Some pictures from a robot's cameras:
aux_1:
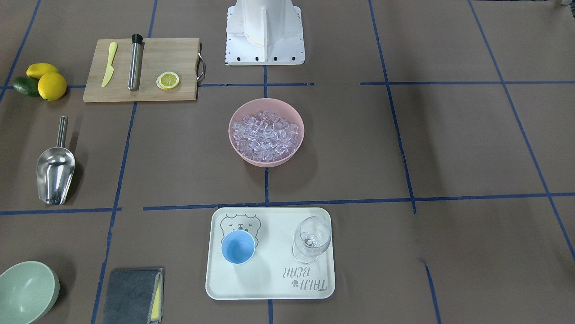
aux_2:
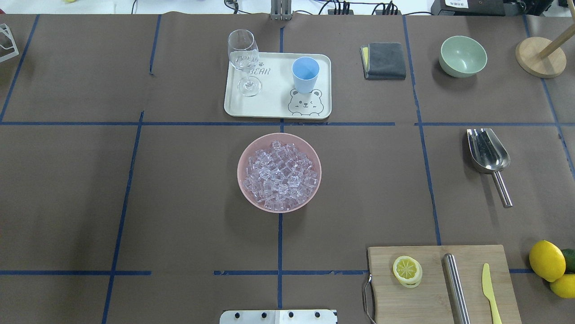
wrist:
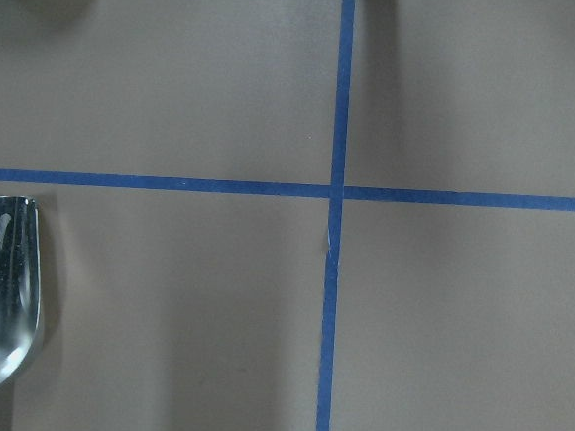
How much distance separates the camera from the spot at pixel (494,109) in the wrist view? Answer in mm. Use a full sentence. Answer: The spot at pixel (494,109) in the wrist view appears at a camera distance of 345 millimetres.
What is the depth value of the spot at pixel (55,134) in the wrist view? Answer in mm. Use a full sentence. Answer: The spot at pixel (55,134) in the wrist view lies at roughly 369 millimetres from the camera.
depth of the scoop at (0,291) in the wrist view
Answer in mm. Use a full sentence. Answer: The camera is separated from the scoop at (0,291) in the wrist view by 347 millimetres.
